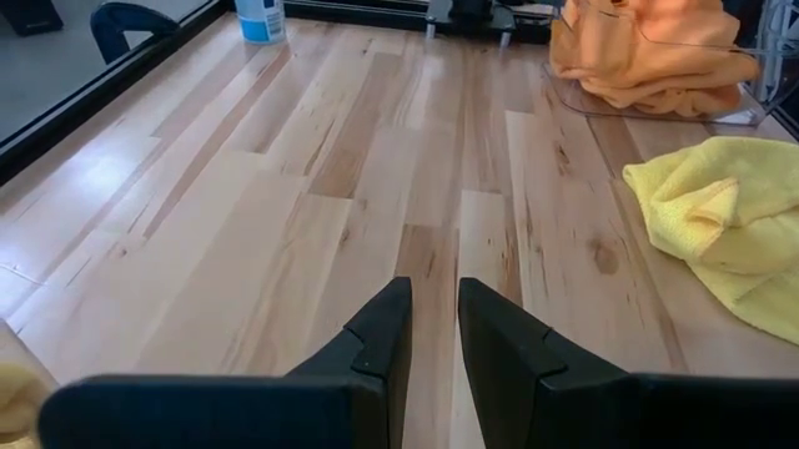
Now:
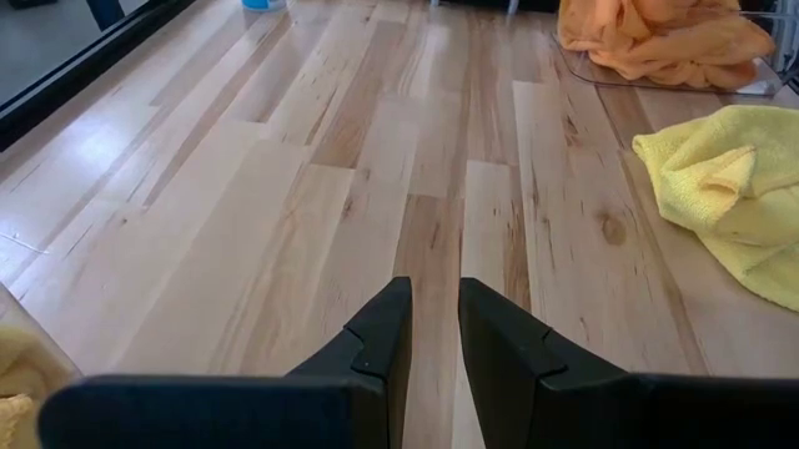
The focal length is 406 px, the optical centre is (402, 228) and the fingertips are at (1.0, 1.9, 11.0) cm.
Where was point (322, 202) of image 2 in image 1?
[320, 232]
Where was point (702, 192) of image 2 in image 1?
[689, 224]
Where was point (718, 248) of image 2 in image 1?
[708, 277]
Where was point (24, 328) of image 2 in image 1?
[22, 364]
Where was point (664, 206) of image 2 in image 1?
[655, 236]
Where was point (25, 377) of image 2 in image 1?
[21, 413]
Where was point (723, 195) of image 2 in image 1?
[708, 227]
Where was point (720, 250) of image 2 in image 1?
[711, 279]
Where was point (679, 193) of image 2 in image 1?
[668, 224]
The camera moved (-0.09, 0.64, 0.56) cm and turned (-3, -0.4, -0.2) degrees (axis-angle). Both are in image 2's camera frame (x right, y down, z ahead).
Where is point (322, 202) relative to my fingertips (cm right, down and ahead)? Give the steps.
In image 1: (320, 232)
Lens distortion: small
With the camera's turn undone = (320, 232) rotated by (3, 0.4, 0.2) degrees = (323, 210)
Shift in y = 210 - 202 = 8 px, too small to triangulate
Estimated depth ≈ 29.9 cm
Right of the camera = (x - centre x) · depth / focal length = (322 - 402) · 29.9 / 406 = -5.9 cm
Down from the camera = (y - centre y) · depth / focal length = (202 - 228) · 29.9 / 406 = -1.9 cm
Offset = (right, down, depth) - fingertips = (-5.9, -1.9, 29.9) - (1.0, 1.9, 11.0) = (-6.9, -3.8, 18.9) cm
Between the fingers? no
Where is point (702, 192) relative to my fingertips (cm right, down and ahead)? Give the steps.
In image 1: (689, 224)
Lens distortion: small
With the camera's turn undone = (689, 224) rotated by (3, 0.4, 0.2) degrees = (694, 204)
Shift in y = 204 - 192 = 12 px
Pixels from centre = 204 - 228 = -24 px
Depth = (focal length · move down - pixels from centre · move ahead) / shift = (406 · 0.64 - (-24) · 0.56) / 12 = (259.84 - (-13.44)) / 12 = 273.28 / 12 = 22.8 cm
Right of the camera ≈ 17.1 cm
Down from the camera ≈ -2.0 cm
Offset = (right, down, depth) - fingertips = (17.1, -2.0, 22.8) - (1.0, 1.9, 11.0) = (16.1, -3.9, 11.8) cm
Between the fingers? no
